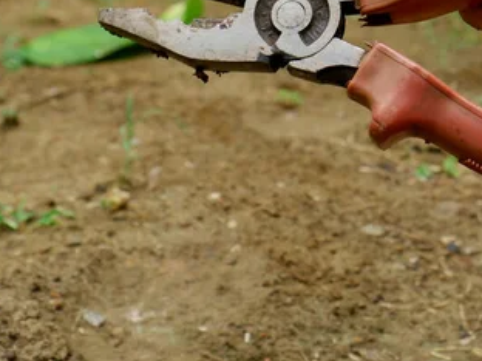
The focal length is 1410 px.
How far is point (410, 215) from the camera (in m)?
0.53
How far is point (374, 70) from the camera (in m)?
0.40
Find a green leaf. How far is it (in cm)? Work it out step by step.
Pixel: (95, 40)
Opposite edges: (22, 60), (201, 10)
Size in the image = √((201 − 22)² + (60 − 10)²) = 186 px
Actual size ≈ 8.8 cm
Depth = focal length × actual size / size in the image = 1410 × 8.8 / 186 = 66.7 cm
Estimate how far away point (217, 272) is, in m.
0.48
